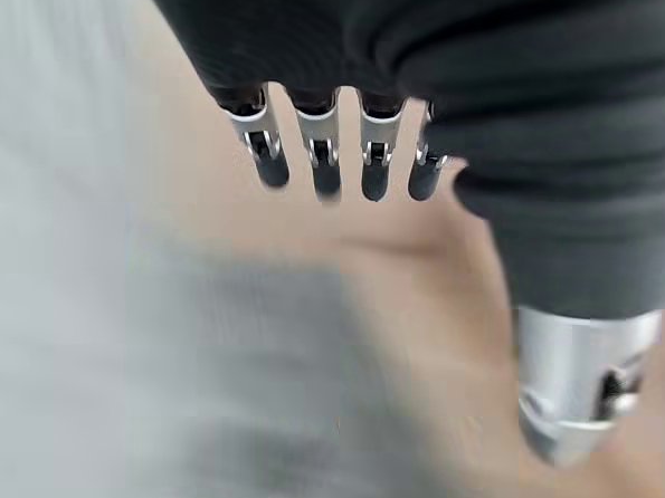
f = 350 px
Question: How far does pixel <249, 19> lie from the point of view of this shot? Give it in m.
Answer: 0.070 meters

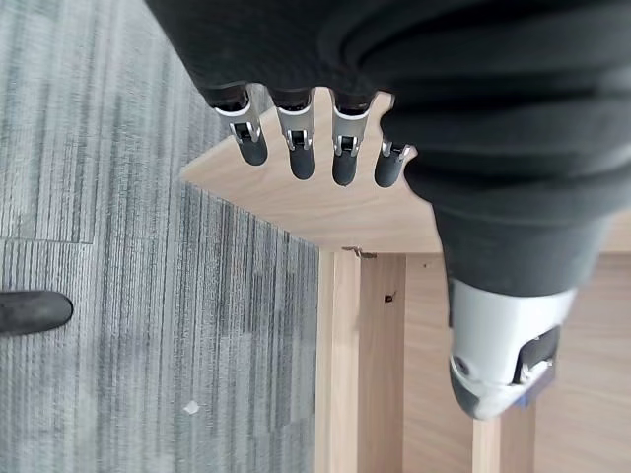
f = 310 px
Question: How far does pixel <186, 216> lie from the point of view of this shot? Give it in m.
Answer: 0.610 meters

